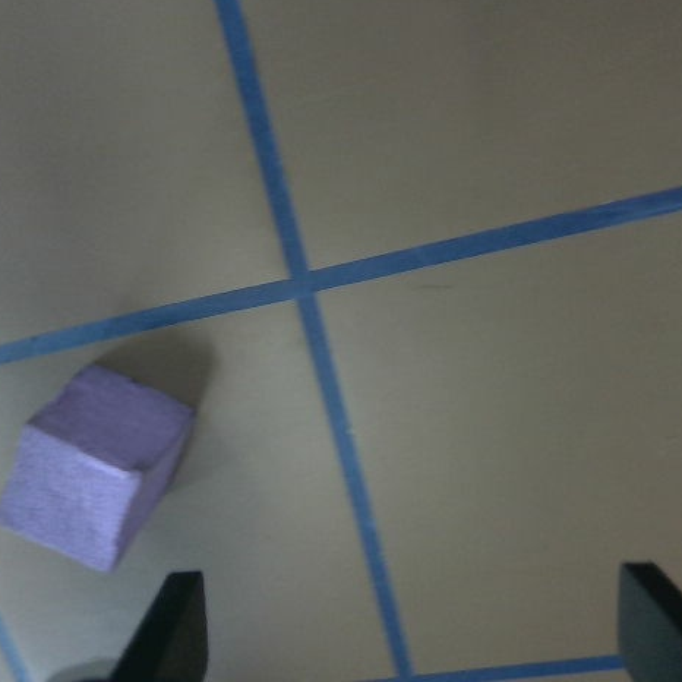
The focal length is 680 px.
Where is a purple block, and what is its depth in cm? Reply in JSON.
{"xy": [100, 448], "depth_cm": 28.8}
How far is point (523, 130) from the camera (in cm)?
27.5
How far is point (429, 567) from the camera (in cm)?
35.4
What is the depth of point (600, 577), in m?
0.344
